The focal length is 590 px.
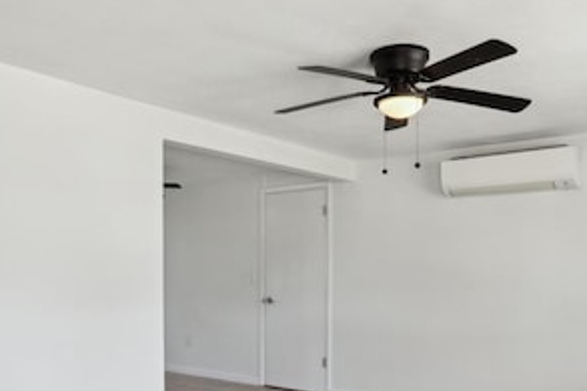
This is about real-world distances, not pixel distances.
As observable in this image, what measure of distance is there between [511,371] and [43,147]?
12.7ft

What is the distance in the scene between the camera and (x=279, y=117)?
13.6 feet

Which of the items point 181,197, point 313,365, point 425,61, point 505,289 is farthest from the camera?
point 181,197

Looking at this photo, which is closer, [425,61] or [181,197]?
[425,61]

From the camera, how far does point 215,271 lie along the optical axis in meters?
6.73

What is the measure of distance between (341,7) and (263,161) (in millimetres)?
2314

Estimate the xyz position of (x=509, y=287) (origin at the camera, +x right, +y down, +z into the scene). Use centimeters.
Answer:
(176, 77, 483)

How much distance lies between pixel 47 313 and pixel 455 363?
3432 millimetres

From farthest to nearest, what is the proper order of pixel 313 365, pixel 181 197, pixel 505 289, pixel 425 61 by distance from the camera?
pixel 181 197 → pixel 313 365 → pixel 505 289 → pixel 425 61

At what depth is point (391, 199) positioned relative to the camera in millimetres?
5550

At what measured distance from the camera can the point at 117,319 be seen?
11.4 ft

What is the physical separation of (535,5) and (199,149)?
7.74ft

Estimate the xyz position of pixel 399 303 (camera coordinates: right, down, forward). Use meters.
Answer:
(0.97, 1.01, 5.37)

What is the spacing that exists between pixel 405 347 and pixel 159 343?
8.18 ft

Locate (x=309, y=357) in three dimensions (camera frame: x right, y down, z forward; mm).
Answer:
(162, 1676, 5881)

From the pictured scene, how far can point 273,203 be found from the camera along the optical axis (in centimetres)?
632

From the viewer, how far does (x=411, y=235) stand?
5.38 m

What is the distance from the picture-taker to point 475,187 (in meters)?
4.87

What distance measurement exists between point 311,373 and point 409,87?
12.5 ft

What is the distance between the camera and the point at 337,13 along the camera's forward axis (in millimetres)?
2505

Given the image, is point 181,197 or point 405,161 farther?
point 181,197

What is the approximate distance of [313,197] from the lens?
6.05 meters
